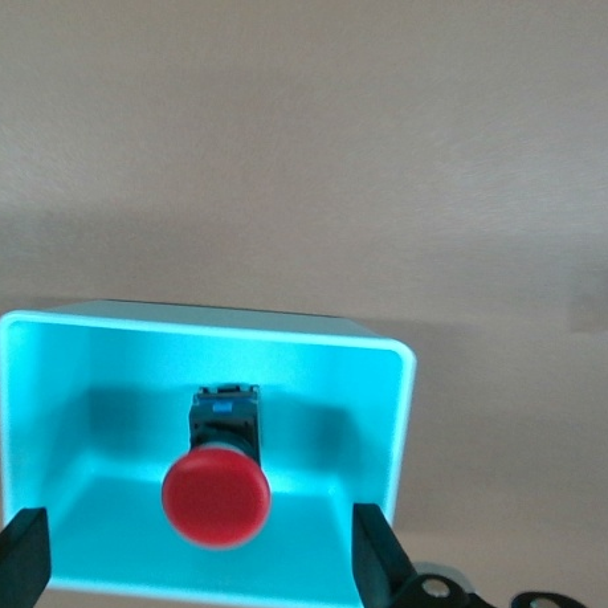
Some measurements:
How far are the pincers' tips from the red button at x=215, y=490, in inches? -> It measures 0.6 inches.
